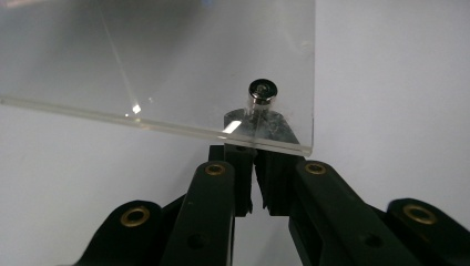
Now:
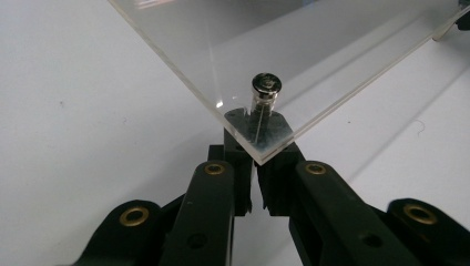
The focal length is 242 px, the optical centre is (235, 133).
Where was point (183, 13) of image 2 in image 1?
[52, 32]
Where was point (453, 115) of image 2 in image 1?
[345, 26]
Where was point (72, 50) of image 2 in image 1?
out of view
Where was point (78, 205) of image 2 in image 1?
out of view
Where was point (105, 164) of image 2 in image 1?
[11, 201]
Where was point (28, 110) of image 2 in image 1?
out of view
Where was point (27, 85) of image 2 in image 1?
out of view
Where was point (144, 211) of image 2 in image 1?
on the gripper
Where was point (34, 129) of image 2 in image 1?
out of view
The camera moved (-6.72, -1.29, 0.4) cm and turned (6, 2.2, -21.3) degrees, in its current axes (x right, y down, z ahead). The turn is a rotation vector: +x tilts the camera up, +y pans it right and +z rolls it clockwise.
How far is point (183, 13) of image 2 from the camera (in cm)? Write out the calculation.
In image 1: (52, 32)
Lens distortion: small
Without the rotation = (52, 32) rotated by (-6, -2.2, 21.3) degrees = (91, -1)
Shift in x = 91 - 183 = -92 px
Pixels from centre = 91 - 235 = -144 px
Depth = (focal length * move right - pixels from centre * move ahead) / shift = (242 * (-6.72) - (-144) * 0.4) / (-92) = (-1626.24 - (-57.6)) / (-92) = -1568.64 / (-92) = 17.1 cm
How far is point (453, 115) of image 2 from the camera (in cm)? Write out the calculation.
In image 1: (345, 26)
Lens distortion: small
Without the rotation = (345, 26) rotated by (-6, -2.2, 21.3) degrees = (356, 99)
Shift in x = 356 - 453 = -97 px
Pixels from centre = 356 - 235 = 121 px
Depth = (focal length * move right - pixels from centre * move ahead) / shift = (242 * (-6.72) - 121 * 0.4) / (-97) = (-1626.24 - 48.4) / (-97) = -1674.64 / (-97) = 17.3 cm
